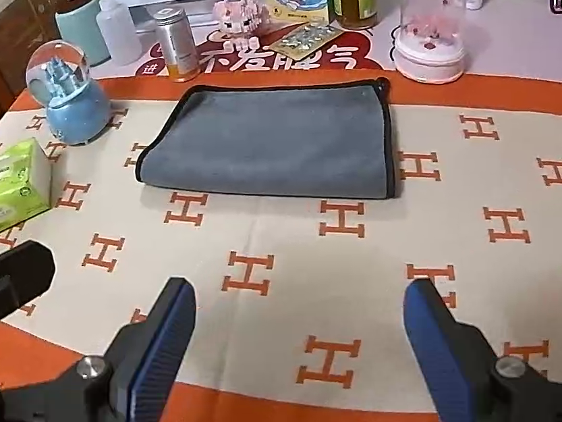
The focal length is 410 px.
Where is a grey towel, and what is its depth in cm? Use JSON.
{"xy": [247, 140], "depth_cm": 49.3}
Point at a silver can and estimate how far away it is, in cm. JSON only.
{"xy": [171, 21], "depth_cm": 55.6}
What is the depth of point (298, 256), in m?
0.398
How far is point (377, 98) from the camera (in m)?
0.510
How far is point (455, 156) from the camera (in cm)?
45.9
